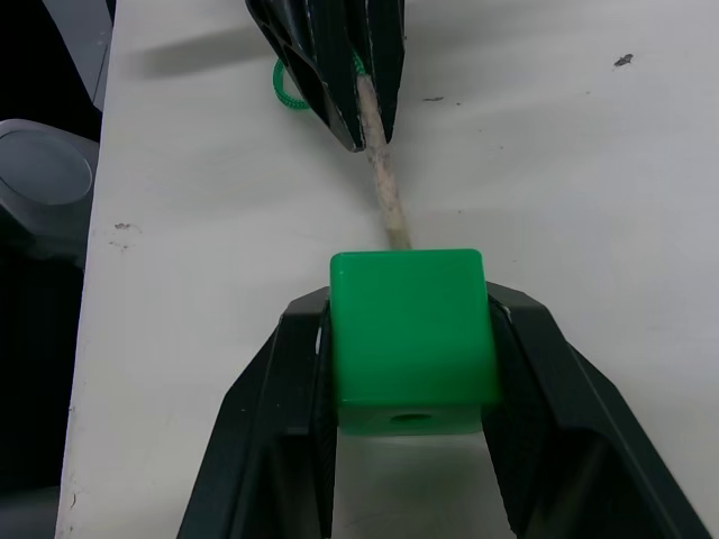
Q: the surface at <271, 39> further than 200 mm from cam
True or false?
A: False.
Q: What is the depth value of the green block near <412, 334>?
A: About 73 mm.
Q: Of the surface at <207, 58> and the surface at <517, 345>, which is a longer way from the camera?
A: The surface at <207, 58>.
